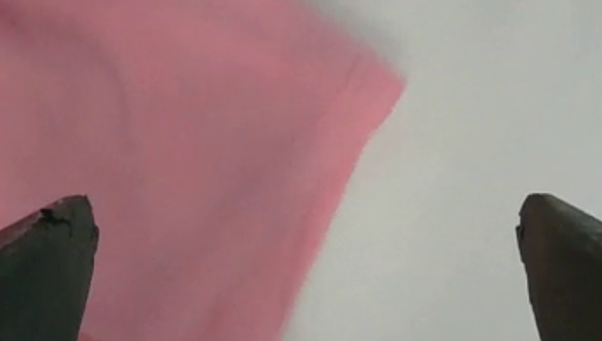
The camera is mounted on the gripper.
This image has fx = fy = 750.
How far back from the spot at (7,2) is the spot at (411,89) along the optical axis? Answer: Around 6.6 centimeters, I think.
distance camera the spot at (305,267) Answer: That's 30.6 centimeters.
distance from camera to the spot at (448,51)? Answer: 32.3 centimeters.
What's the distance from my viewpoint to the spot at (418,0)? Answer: Depth: 31.5 centimeters.
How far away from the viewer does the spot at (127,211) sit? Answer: Maybe 27.3 centimeters.
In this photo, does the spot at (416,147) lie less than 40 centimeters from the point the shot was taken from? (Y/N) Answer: Y
